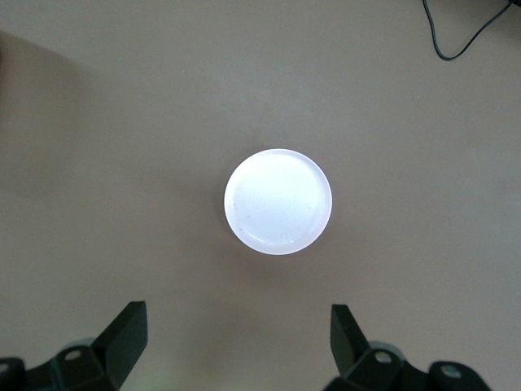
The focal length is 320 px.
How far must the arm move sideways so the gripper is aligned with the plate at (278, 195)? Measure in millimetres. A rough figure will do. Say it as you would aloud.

Forty-two millimetres to the right

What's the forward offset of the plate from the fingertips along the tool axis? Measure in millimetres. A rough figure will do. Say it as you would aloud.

Three hundred ninety-five millimetres

